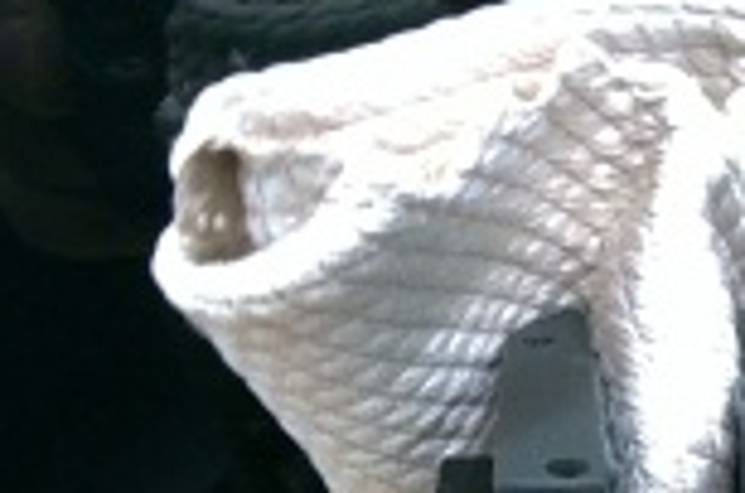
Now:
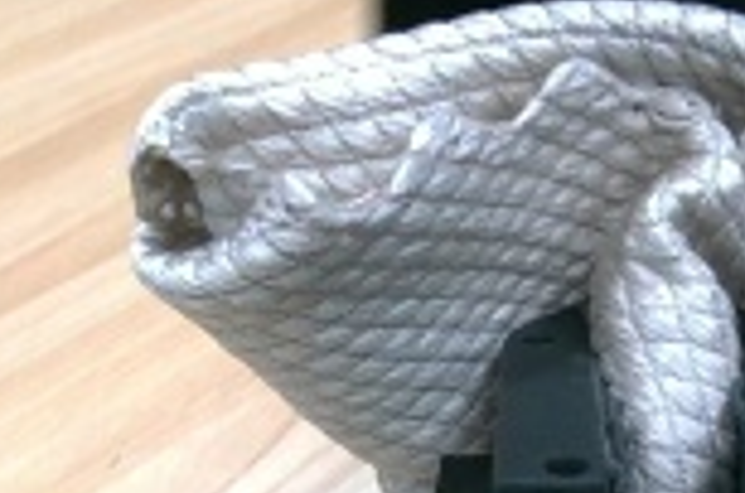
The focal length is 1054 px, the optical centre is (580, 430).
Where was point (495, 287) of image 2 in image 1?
moved
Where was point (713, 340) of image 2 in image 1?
moved
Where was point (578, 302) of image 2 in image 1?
moved
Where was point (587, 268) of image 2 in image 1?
moved
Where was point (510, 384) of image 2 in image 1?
on the gripper
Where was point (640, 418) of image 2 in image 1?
moved
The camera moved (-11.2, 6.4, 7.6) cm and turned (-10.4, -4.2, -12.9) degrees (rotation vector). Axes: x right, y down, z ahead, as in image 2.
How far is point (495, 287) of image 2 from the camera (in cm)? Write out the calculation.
Match in image 1: it moved, so can't triangulate
Estimated depth ≈ 10.4 cm
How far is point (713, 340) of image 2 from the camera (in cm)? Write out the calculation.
Match in image 1: it moved, so can't triangulate
Estimated depth ≈ 9.9 cm
